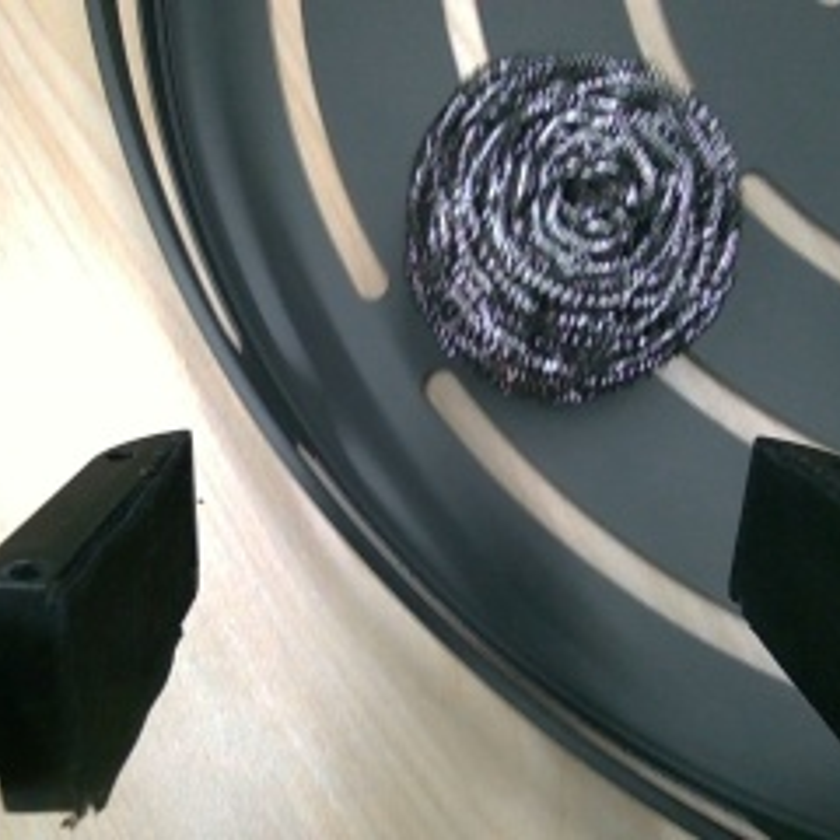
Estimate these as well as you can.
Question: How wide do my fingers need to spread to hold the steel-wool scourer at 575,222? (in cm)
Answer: 5.8

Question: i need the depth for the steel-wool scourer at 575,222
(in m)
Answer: 0.129

